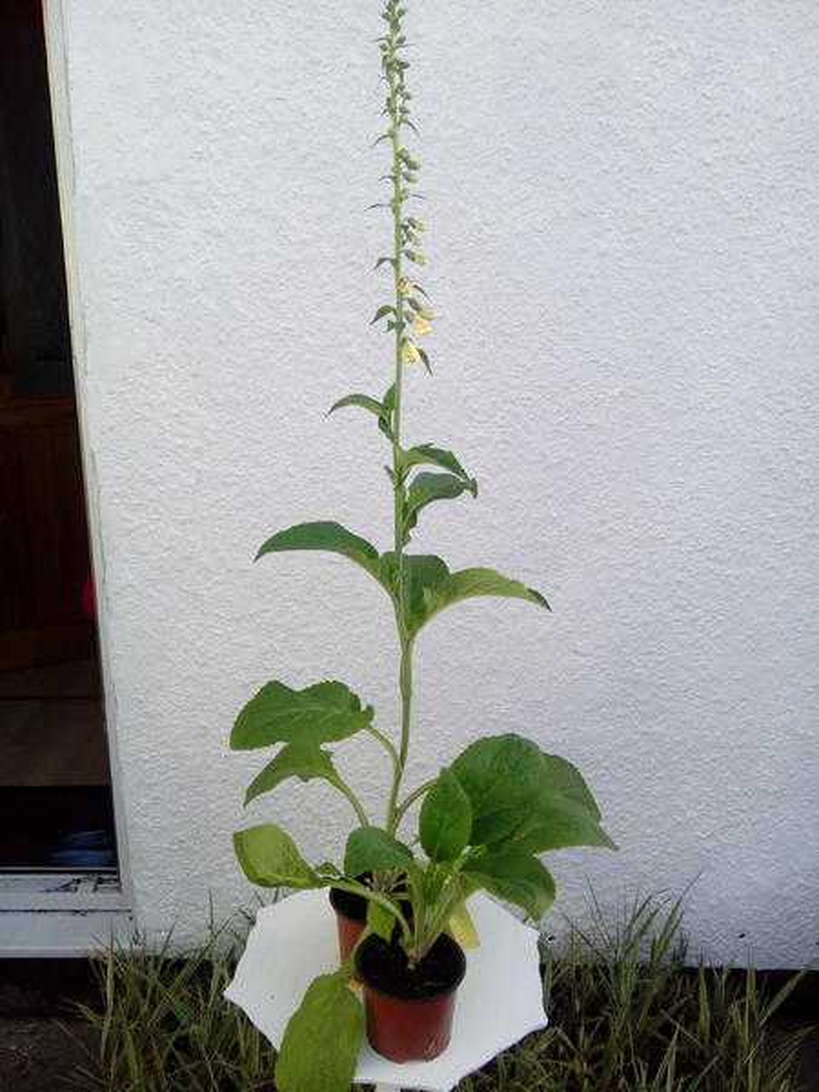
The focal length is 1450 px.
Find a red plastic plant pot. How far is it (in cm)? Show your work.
Pixel: (410, 998)
Edge pixels: (403, 950), (408, 1060)
Size in the image = sqrt((408 - 403)^2 + (1060 - 950)^2) = 110 px
Real size ≈ 12.0 cm
Distance from the camera = focal length * real size / size in the image = 1450 * 12.0 / 110 = 158.2 cm
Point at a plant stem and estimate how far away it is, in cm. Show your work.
Pixel: (397, 430)
Edge pixels: (392, 829), (397, 31)
Size in the image = sqrt((397 - 392)^2 + (829 - 31)^2) = 798 px
Real size ≈ 82.0 cm
Distance from the camera = focal length * real size / size in the image = 1450 * 82.0 / 798 = 149.0 cm
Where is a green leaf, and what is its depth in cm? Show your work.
Pixel: (526, 798)
Edge pixels: (455, 759), (614, 847)
Size in the image = sqrt((614 - 455)^2 + (847 - 759)^2) = 182 px
Real size ≈ 20.1 cm
Distance from the camera = focal length * real size / size in the image = 1450 * 20.1 / 182 = 160.1 cm
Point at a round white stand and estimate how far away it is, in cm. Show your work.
Pixel: (475, 1011)
Edge pixels: (239, 963), (545, 1014)
Size in the image = sqrt((545 - 239)^2 + (1014 - 963)^2) = 310 px
Real size ≈ 36.3 cm
Distance from the camera = focal length * real size / size in the image = 1450 * 36.3 / 310 = 169.8 cm
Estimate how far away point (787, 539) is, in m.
2.135
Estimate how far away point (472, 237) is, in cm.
197.8
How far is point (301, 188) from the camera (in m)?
1.951
